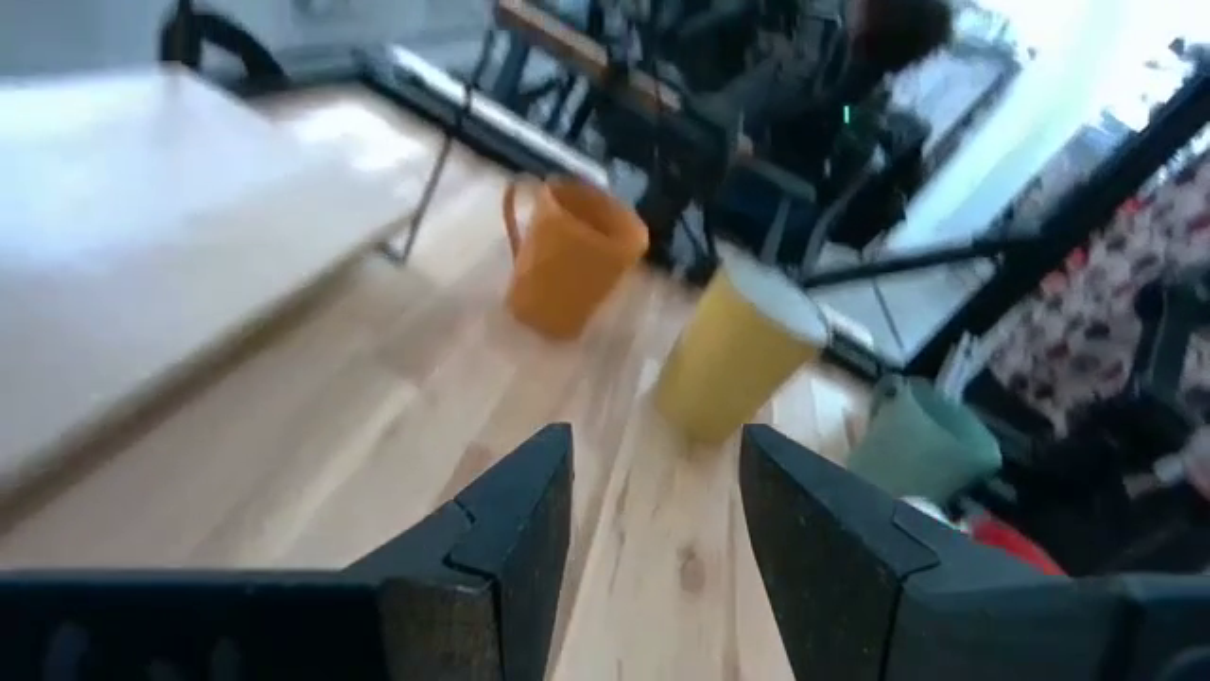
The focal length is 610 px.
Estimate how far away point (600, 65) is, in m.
1.662
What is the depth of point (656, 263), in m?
0.706
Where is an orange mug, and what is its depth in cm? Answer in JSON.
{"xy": [581, 246], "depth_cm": 43.3}
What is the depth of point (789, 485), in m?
0.083
